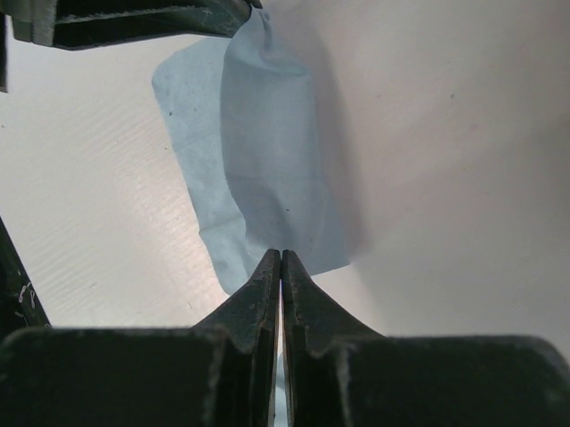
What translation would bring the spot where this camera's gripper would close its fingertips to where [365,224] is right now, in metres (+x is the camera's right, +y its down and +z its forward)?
(0.041, -0.012, 0.035)

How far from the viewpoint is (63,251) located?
0.23m

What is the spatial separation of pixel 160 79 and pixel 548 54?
0.621 feet

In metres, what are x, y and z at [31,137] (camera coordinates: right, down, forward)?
(-0.156, -0.047, 0.233)

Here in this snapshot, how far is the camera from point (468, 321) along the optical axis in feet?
0.57

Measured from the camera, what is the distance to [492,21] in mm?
170

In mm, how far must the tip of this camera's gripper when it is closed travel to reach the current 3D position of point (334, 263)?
46

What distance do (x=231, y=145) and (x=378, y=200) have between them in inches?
2.93

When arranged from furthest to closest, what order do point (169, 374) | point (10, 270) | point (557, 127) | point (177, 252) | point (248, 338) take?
1. point (10, 270)
2. point (177, 252)
3. point (557, 127)
4. point (248, 338)
5. point (169, 374)

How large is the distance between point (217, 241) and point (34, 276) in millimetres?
125

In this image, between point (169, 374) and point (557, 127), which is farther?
point (557, 127)

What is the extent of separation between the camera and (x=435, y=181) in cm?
17.6

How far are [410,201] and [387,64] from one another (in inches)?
2.60

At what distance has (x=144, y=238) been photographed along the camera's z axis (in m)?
0.21

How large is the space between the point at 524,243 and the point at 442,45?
0.317 ft

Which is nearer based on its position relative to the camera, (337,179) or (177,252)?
(337,179)

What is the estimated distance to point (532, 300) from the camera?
0.546 feet

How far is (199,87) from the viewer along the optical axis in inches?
8.08

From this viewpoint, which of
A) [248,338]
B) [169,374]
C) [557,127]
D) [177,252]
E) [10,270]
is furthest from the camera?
[10,270]

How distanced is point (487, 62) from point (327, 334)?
15.8 cm

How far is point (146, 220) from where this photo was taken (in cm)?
21.4

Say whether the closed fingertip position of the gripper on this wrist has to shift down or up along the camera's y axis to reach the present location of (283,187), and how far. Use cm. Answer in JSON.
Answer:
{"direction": "up", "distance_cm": 2.9}

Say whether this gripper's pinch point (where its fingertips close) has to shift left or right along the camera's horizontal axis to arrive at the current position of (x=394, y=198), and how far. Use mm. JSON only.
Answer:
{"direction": "right", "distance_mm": 54}

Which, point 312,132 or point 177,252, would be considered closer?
point 312,132

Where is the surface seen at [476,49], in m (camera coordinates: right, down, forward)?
(0.087, -0.074, 0.172)

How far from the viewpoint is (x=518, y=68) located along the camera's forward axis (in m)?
0.17

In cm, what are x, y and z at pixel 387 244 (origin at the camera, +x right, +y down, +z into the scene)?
(4.9, 1.5, 18.2)
